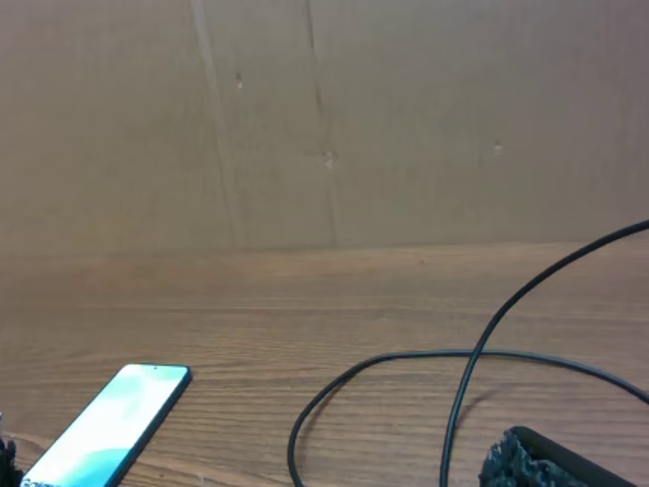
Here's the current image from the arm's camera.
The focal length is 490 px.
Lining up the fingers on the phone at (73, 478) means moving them 13.5 cm left and 20.8 cm down.
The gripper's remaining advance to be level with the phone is 18.2 cm.
